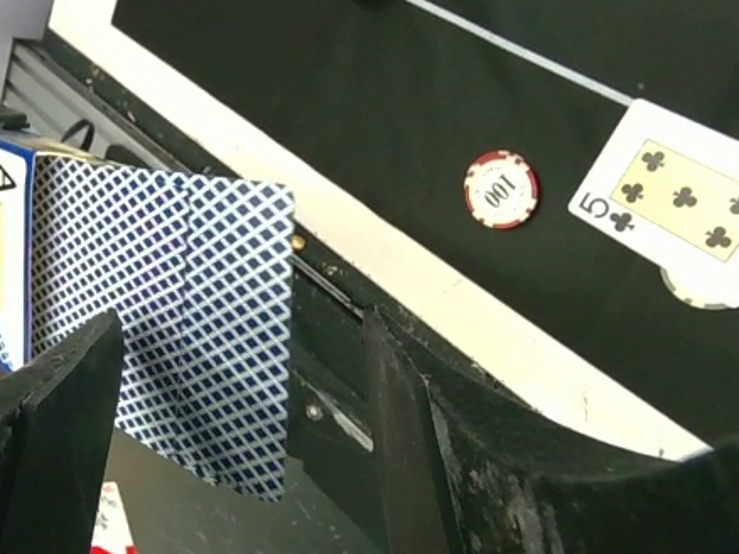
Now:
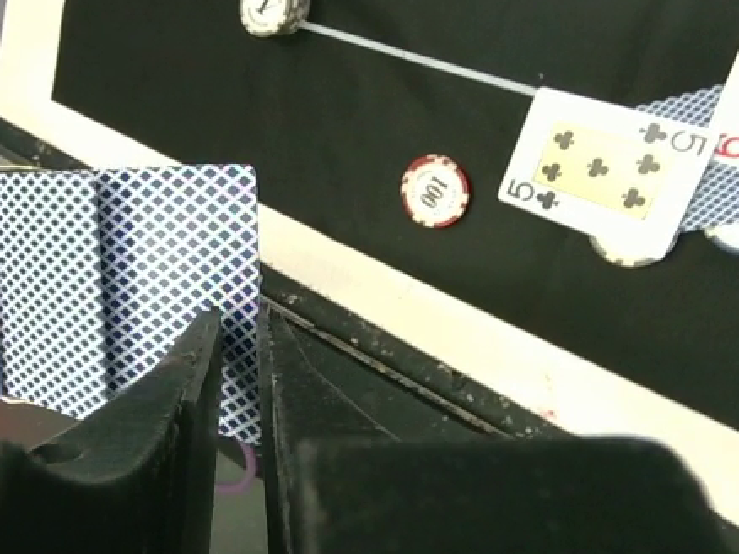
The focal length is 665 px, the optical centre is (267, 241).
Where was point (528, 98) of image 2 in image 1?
[622, 108]
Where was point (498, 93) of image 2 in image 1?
[589, 97]
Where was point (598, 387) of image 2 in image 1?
[637, 421]
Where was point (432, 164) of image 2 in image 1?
[503, 161]
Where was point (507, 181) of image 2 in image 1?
[581, 193]
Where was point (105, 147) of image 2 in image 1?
[159, 83]
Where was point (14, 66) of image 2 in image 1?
out of view
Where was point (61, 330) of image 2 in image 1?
hidden
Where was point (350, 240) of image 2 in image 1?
[401, 224]
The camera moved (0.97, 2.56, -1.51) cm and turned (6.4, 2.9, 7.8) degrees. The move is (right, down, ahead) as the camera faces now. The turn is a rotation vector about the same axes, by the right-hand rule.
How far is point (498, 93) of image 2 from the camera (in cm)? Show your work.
Same point in image 1: (589, 97)
Lens distortion: small
Corrected for the turn = (589, 97) rotated by (-6.4, -2.9, -7.8) degrees = (526, 137)
Disparity in y = 137 - 93 = 44 px
Pixels from centre = 137 - 241 = -104 px
Depth = (focal length * move down - pixels from centre * move ahead) / disparity = (665 * 2.56 - (-104) * (-1.51)) / 44 = (1702.4 - 157.04) / 44 = 1545.36 / 44 = 35.1 cm
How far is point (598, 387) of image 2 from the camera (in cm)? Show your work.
Same point in image 1: (637, 421)
Lens distortion: small
Corrected for the turn = (637, 421) rotated by (-6.4, -2.9, -7.8) degrees = (631, 446)
Disparity in y = 446 - 387 = 59 px
Pixels from centre = 446 - 241 = 205 px
Depth = (focal length * move down - pixels from centre * move ahead) / disparity = (665 * 2.56 - 205 * (-1.51)) / 59 = (1702.4 - (-309.55)) / 59 = 2011.95 / 59 = 34.1 cm
